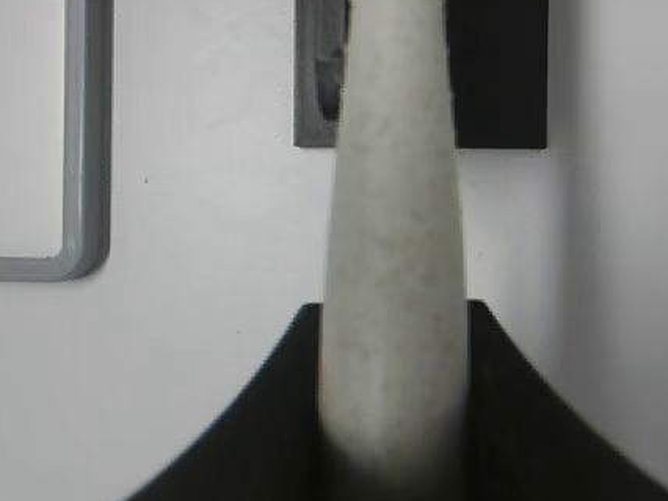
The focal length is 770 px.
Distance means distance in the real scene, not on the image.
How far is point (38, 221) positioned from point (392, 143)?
197mm

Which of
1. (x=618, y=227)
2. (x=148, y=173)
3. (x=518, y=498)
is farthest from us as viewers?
(x=148, y=173)

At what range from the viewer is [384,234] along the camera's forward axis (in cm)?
8.1

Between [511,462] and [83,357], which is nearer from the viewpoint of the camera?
[511,462]

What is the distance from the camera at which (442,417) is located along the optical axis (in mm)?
82

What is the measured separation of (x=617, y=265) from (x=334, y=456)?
170 millimetres

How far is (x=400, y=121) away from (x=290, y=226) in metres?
0.165

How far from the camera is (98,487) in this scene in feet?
0.864

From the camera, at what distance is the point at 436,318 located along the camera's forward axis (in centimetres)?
8.2

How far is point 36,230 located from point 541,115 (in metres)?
0.161

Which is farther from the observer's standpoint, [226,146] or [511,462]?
[226,146]

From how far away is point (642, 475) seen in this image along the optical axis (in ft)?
0.242

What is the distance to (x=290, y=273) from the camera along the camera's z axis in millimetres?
246

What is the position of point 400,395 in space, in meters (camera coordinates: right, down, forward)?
(0.007, 0.015, 0.080)

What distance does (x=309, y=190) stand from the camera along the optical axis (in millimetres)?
243

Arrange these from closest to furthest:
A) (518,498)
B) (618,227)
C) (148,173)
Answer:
1. (518,498)
2. (618,227)
3. (148,173)

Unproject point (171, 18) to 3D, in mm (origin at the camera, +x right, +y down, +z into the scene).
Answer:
(-51, -74, 246)

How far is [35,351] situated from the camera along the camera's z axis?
0.862 ft

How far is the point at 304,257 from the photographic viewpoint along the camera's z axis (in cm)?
24.5

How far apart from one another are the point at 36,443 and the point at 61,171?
0.294 feet

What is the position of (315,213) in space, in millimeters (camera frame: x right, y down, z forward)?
(-6, -12, 243)

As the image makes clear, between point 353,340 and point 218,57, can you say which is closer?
point 353,340
